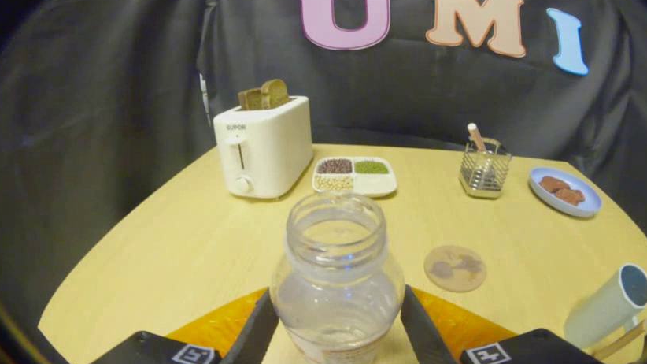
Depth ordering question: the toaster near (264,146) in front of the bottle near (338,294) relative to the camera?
No
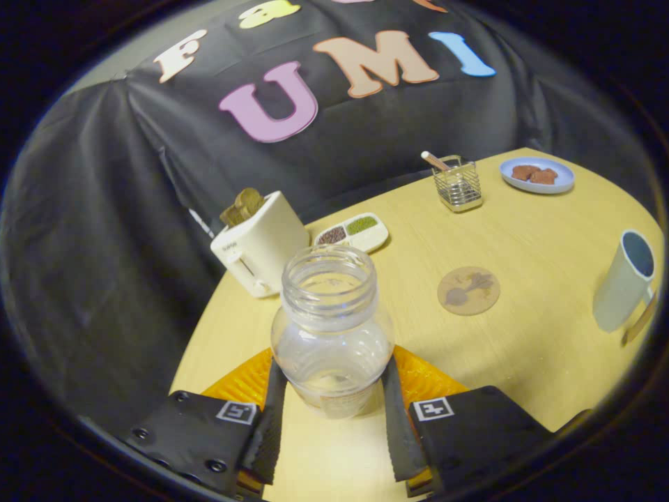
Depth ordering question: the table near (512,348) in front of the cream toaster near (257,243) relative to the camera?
Yes
